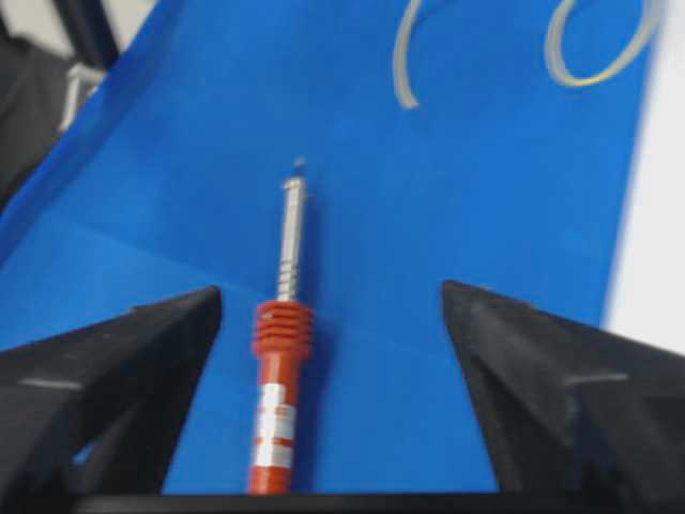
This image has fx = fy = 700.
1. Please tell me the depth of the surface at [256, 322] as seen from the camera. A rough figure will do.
12 inches
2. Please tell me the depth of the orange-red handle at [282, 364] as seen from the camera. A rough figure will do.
11 inches
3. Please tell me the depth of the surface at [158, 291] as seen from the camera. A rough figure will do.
13 inches
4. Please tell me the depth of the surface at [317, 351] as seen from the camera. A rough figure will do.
12 inches
